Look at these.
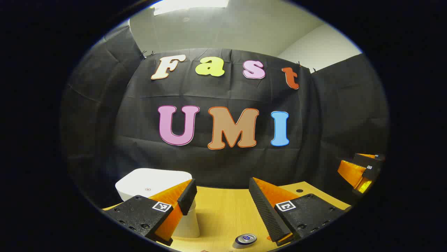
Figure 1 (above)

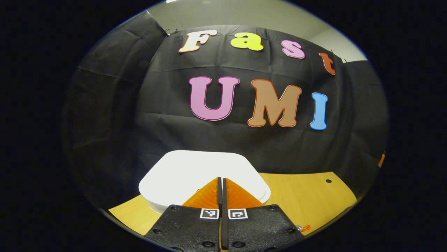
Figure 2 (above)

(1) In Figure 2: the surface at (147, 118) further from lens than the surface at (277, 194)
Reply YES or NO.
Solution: YES
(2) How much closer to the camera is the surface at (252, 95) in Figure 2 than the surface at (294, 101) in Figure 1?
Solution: 110 mm
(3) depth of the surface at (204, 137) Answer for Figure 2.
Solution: 671 mm
